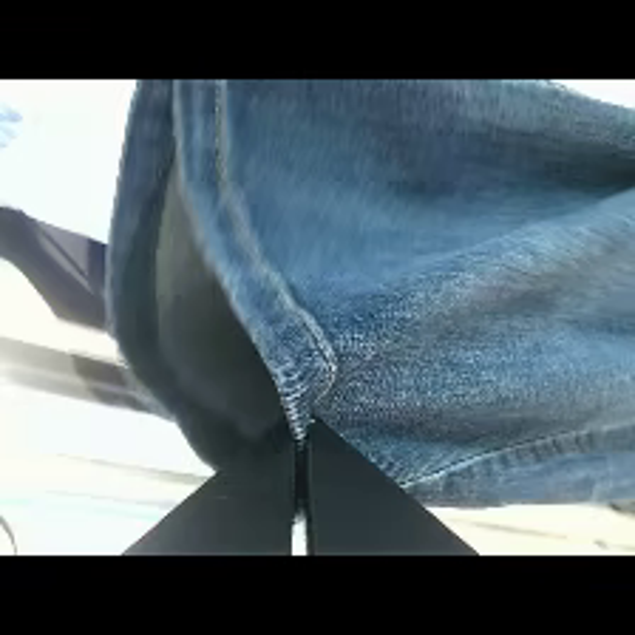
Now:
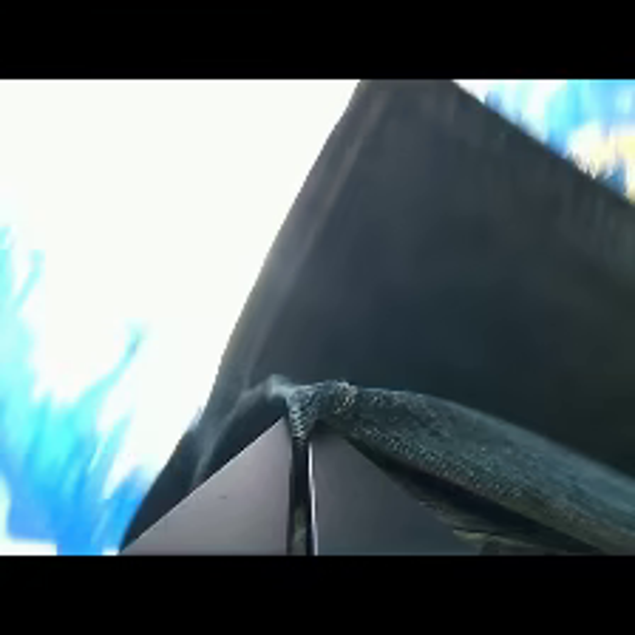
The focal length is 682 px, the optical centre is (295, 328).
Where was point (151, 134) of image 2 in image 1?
out of view
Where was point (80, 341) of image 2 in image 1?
out of view
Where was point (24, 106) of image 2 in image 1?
out of view
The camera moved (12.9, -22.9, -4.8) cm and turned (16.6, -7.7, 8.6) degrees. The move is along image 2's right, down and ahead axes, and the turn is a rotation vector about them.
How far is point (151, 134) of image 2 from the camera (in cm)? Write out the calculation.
In image 1: out of view, so can't triangulate
Estimated depth ≈ 34.8 cm
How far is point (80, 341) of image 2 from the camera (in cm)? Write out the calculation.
In image 1: out of view, so can't triangulate
Estimated depth ≈ 33.5 cm
